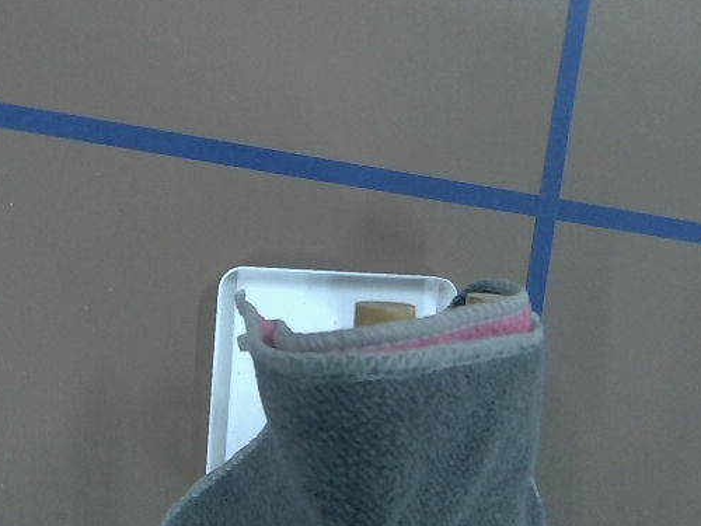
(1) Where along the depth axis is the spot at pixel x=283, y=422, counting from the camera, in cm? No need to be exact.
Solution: 12cm.
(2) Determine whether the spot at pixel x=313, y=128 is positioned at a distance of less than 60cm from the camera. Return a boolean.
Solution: True
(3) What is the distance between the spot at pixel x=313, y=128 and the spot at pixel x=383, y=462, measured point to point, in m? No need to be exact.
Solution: Around 0.19m.
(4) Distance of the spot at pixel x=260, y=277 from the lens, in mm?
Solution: I'd say 276mm.
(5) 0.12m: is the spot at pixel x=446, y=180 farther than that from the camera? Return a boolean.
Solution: True
